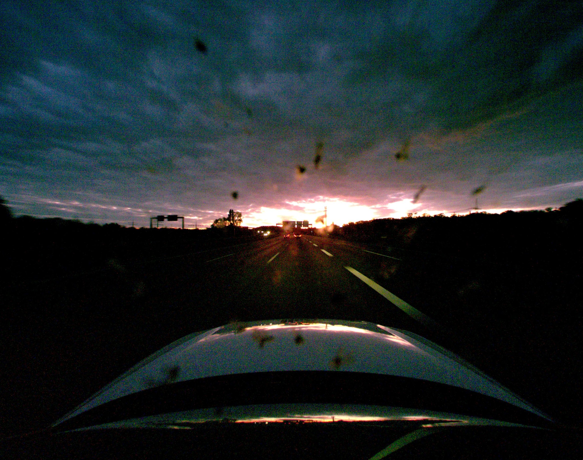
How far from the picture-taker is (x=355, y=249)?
63.2 ft

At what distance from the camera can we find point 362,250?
59.4ft

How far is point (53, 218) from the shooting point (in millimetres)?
51023

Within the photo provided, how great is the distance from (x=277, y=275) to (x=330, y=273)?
1.95 m

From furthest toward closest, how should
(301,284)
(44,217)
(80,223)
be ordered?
1. (80,223)
2. (44,217)
3. (301,284)

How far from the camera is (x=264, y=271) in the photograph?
927 cm

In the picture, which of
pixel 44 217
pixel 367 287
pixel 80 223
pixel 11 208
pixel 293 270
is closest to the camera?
pixel 367 287

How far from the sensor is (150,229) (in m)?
72.7

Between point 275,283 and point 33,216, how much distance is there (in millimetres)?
67864

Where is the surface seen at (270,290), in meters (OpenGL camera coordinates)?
(-0.53, -1.58, -6.00)

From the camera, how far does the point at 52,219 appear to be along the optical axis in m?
50.6

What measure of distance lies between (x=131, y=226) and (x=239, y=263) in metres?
71.7

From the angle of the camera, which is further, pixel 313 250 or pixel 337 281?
pixel 313 250

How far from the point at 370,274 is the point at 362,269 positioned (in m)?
1.33

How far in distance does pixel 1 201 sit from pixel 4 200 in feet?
1.56

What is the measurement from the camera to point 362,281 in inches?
270

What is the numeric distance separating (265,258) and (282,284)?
7.60 meters

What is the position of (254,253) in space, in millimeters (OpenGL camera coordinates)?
(-2896, -1869, -18006)

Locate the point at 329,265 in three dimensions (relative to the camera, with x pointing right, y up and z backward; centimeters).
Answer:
(176, -162, -1039)

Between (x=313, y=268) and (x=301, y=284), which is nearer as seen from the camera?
(x=301, y=284)

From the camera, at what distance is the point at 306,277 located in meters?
7.79

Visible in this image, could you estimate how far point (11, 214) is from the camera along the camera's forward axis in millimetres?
44814

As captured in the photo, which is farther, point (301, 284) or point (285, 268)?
point (285, 268)
